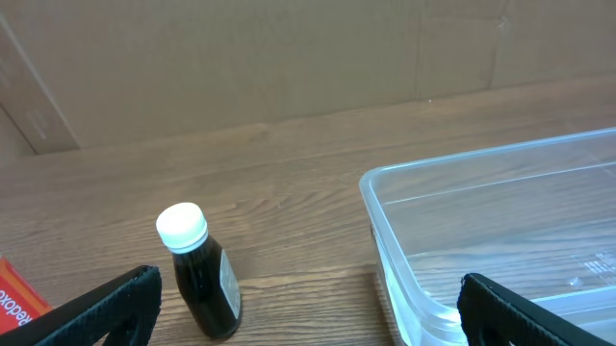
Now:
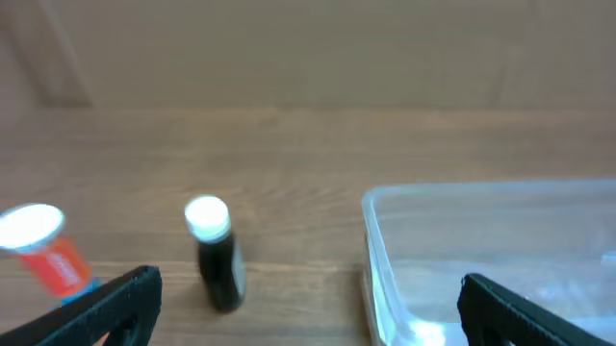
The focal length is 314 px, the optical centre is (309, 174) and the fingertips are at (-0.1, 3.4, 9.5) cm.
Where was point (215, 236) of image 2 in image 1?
[193, 245]
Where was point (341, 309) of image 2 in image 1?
[356, 318]
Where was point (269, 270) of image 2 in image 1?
[269, 285]
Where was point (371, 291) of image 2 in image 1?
[386, 290]
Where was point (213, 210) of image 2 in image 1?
[187, 217]
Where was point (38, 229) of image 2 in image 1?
out of view
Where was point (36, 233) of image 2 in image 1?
out of view
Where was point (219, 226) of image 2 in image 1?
[196, 233]
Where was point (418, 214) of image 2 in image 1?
[427, 194]
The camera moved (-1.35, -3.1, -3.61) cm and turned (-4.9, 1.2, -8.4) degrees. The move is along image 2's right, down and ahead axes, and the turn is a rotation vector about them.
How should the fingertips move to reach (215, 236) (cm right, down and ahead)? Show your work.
Same point in image 1: (193, 245)
Lens distortion: small
Corrected for the turn = (193, 245) rotated by (4.9, -1.2, 8.4) degrees = (180, 200)
Disparity in y = 200 - 236 = -36 px
Pixels from centre = 200 - 174 = 26 px
Depth = (focal length · move down - pixels from centre · move ahead) / disparity = (314 · (-3.1) - 26 · (-3.61)) / (-36) = (-973.4 - (-93.86)) / (-36) = -879.54 / (-36) = 24.4 cm
Right of the camera = (x - centre x) · depth / focal length = (215 - 309) · 24.4 / 314 = -7.3 cm
Down from the camera = (y - centre y) · depth / focal length = (236 - 174) · 24.4 / 314 = 4.8 cm
From the fingertips = (right, down, depth) - fingertips = (-7.3, 4.8, 24.4) - (-0.1, 3.4, 9.5) = (-7.2, 1.4, 14.9) cm
Would closing now pinch that exact spot? no
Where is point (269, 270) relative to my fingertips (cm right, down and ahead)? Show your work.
Same point in image 1: (269, 285)
Lens distortion: small
Corrected for the turn = (269, 285) rotated by (4.9, -1.2, 8.4) degrees = (250, 249)
Disparity in y = 249 - 270 = -21 px
Pixels from centre = 249 - 174 = 75 px
Depth = (focal length · move down - pixels from centre · move ahead) / disparity = (314 · (-3.1) - 75 · (-3.61)) / (-21) = (-973.4 - (-270.75)) / (-21) = -702.65 / (-21) = 33.5 cm
Right of the camera = (x - centre x) · depth / focal length = (269 - 309) · 33.5 / 314 = -4.3 cm
Down from the camera = (y - centre y) · depth / focal length = (270 - 174) · 33.5 / 314 = 10.2 cm
From the fingertips = (right, down, depth) - fingertips = (-4.3, 10.2, 33.5) - (-0.1, 3.4, 9.5) = (-4.2, 6.8, 24.0) cm
Would closing now pinch that exact spot? no
